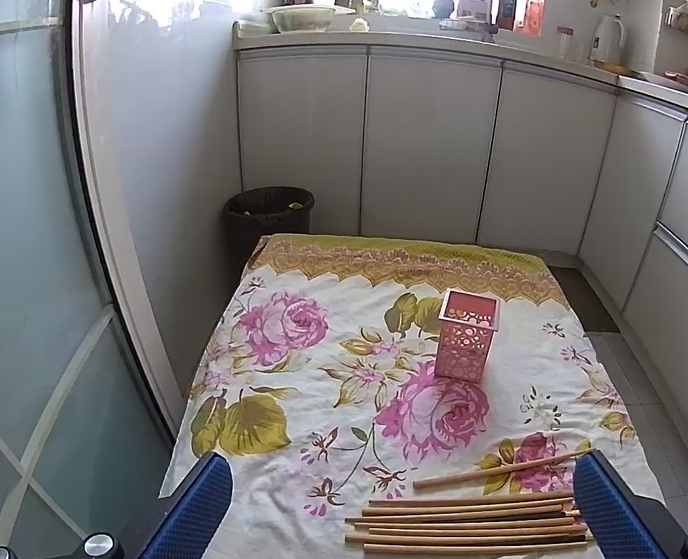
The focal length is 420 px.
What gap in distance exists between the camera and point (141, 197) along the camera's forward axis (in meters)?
0.75

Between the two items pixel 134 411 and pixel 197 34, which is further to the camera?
pixel 197 34

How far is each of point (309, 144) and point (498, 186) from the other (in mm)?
627

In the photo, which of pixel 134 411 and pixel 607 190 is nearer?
pixel 134 411

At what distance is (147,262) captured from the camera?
0.80 m

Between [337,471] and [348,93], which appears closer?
[337,471]

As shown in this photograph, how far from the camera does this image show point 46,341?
37.0 cm

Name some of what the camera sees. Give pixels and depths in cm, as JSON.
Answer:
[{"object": "black waste bin", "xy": [269, 221], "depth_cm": 110.9}, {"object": "pink perforated holder", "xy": [467, 334], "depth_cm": 52.2}, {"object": "floral cloth", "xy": [296, 413], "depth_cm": 51.6}]

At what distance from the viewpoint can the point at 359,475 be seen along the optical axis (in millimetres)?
434

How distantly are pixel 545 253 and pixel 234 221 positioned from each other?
1.08 metres

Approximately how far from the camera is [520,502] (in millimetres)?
386

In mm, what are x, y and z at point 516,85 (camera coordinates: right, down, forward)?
(504, -623, 1132)

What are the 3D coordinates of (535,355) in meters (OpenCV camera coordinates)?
(0.299, 0.114, 0.604)

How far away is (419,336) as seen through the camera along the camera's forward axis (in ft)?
2.13

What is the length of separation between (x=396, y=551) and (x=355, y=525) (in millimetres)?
51

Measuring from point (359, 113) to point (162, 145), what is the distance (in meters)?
0.64

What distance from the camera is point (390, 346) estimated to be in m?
0.63

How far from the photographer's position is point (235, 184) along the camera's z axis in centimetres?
132.0
